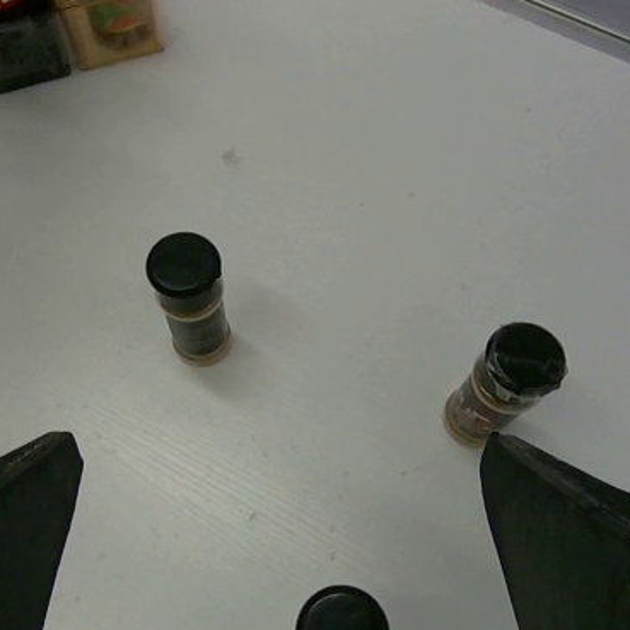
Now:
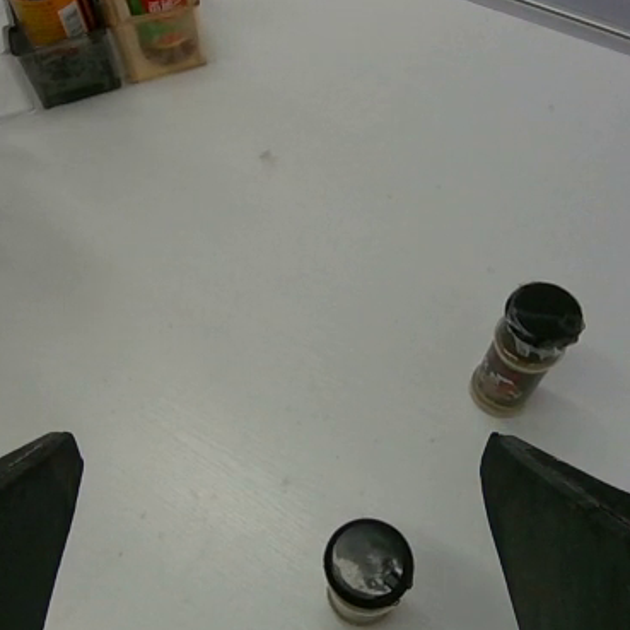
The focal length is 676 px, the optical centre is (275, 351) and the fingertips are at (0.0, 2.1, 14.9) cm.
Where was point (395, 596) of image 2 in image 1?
out of view
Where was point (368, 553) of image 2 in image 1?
[341, 628]
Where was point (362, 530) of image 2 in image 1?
[335, 600]
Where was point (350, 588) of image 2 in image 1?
out of view
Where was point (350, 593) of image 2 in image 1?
out of view
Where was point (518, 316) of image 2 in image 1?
[499, 361]
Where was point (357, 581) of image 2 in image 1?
out of view
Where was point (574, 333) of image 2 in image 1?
[557, 380]
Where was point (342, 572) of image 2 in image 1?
out of view
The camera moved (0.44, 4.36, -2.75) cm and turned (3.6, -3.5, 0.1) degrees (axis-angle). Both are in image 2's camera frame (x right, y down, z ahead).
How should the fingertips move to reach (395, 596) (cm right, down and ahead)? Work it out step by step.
Same point in image 1: out of view, so can't triangulate
Estimated depth ≈ 29.7 cm
Right of the camera = (x - centre x) * depth / focal length = (395 - 275) * 29.7 / 676 = 5.3 cm
Down from the camera = (y - centre y) * depth / focal length = (596 - 351) * 29.7 / 676 = 10.8 cm
Offset = (right, down, depth) - fingertips = (5.3, 10.8, 29.7) - (0.0, 2.1, 14.9) = (5.3, 8.7, 14.8) cm
If I closed now, would that point be between the fingertips? no
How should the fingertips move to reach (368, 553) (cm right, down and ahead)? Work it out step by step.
Same point in image 1: (341, 628)
Lens distortion: small
With the camera's turn undone = (341, 628) rotated by (-3.6, 3.5, -0.1) degrees = (386, 681)
Disparity in y = 681 - 553 = 128 px
Pixels from centre = 681 - 351 = 330 px
Depth = (focal length * move down - pixels from centre * move ahead) / disparity = (676 * 4.36 - 330 * (-2.75)) / 128 = (2947.36 - (-907.5)) / 128 = 3854.86 / 128 = 30.1 cm
Right of the camera = (x - centre x) * depth / focal length = (368 - 275) * 30.1 / 676 = 4.1 cm
Down from the camera = (y - centre y) * depth / focal length = (553 - 351) * 30.1 / 676 = 9.0 cm
Offset = (right, down, depth) - fingertips = (4.1, 9.0, 30.1) - (0.0, 2.1, 14.9) = (4.1, 6.9, 15.2) cm
If I closed now, would that point be between the fingertips? no
